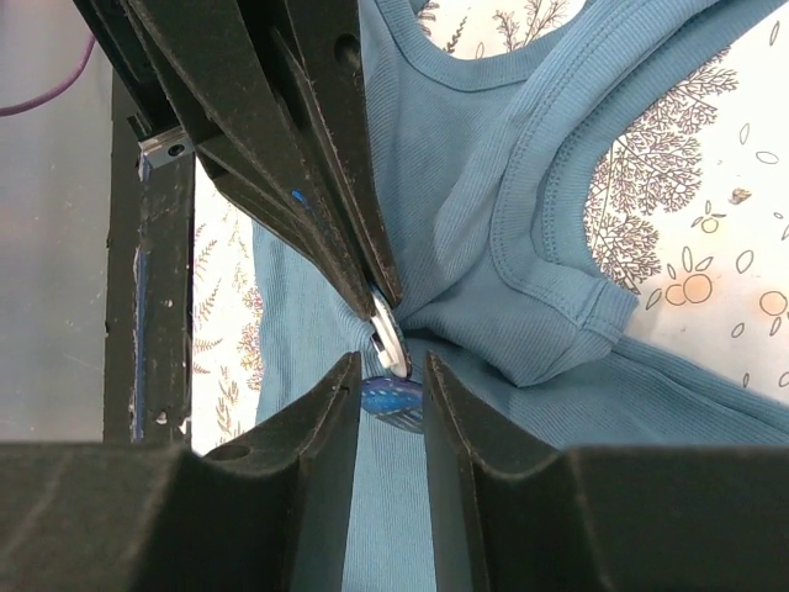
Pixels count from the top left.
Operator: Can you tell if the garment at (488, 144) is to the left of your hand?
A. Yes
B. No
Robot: B
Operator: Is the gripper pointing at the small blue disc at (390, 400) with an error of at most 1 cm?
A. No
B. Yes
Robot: A
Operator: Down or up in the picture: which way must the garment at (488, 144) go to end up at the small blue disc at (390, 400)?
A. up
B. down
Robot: B
